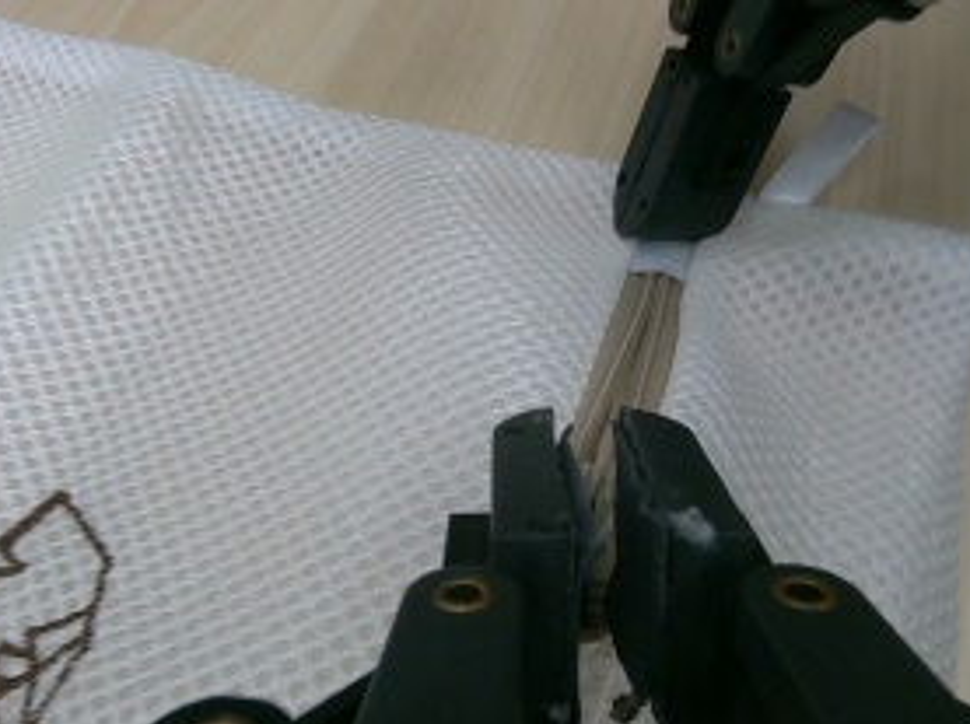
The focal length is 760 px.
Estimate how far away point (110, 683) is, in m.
0.135
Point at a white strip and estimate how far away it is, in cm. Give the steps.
Position in the image: (842, 134)
Edge pixels: (776, 202), (865, 113)
Size in pixels = sqrt((865 - 776)**2 + (202 - 113)**2) = 126 px
True size ~ 3.1 cm
Distance from the camera = focal length * true size / size in pixels = 760 * 3.1 / 126 = 18.7 cm
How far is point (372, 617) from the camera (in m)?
0.141
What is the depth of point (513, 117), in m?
0.209
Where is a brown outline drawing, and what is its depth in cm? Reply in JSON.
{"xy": [43, 659], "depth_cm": 13.7}
